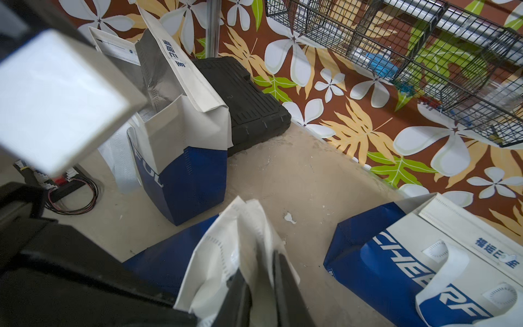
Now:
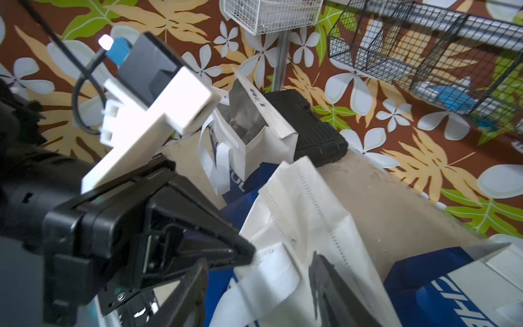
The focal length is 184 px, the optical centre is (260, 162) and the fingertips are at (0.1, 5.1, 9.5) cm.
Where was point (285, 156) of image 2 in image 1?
[218, 138]
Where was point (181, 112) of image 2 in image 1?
out of view
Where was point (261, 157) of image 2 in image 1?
[184, 140]
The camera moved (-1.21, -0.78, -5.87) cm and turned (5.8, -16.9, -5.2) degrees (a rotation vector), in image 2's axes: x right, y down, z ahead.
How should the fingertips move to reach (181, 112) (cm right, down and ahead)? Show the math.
Same point in image 1: out of view, so can't triangulate
Estimated depth ≈ 10.2 cm
Right of the camera ≈ -4.4 cm
Down from the camera ≈ -2.6 cm
From the fingertips = (right, down, depth) - fingertips = (-4.4, -2.6, 10.2) - (0.1, 5.1, 9.5) = (-4.5, -7.7, 0.7) cm
Would the fingertips close on that exact spot? no
